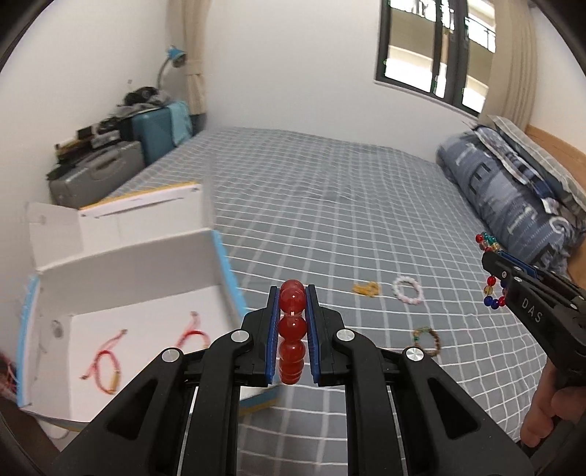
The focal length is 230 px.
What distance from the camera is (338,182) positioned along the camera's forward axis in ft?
2.662

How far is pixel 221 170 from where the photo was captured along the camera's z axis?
31.71 inches

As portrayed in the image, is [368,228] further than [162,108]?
No

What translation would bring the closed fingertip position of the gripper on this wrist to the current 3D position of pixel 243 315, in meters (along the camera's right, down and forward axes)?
(-0.046, 0.037, 0.074)

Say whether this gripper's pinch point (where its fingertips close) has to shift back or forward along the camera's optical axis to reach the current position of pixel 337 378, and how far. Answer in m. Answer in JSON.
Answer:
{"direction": "back", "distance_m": 0.068}

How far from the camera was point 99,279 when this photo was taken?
0.251m

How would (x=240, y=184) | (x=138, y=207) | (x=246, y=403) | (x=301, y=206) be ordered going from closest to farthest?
(x=246, y=403) < (x=138, y=207) < (x=301, y=206) < (x=240, y=184)

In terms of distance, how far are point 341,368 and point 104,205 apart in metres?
0.581

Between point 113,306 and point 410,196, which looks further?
point 410,196

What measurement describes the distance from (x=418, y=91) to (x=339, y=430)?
4.687ft

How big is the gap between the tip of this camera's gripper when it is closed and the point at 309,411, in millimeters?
202

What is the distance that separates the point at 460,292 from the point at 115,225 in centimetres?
81.3

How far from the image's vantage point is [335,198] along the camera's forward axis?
71.1 centimetres

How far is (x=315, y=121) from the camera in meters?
1.109

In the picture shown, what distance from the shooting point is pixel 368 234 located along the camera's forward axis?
1.828ft

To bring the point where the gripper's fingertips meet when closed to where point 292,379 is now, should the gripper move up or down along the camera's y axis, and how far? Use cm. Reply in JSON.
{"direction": "down", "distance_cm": 4.5}

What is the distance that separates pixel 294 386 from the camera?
0.823 ft

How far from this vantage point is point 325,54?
86.6 cm

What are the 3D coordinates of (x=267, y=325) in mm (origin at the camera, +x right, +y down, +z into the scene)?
(-9, 33, 83)

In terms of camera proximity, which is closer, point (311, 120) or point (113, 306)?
point (113, 306)

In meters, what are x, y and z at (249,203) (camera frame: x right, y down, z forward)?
(-0.118, -0.107, 0.628)

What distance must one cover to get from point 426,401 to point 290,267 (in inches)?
15.37

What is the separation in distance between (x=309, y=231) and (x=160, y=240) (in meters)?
0.348

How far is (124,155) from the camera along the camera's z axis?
2.307ft

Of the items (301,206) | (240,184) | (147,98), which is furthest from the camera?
(147,98)

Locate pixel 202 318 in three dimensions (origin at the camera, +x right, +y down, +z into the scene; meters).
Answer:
(-0.138, 0.120, 0.317)

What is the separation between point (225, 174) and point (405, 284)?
2.249ft
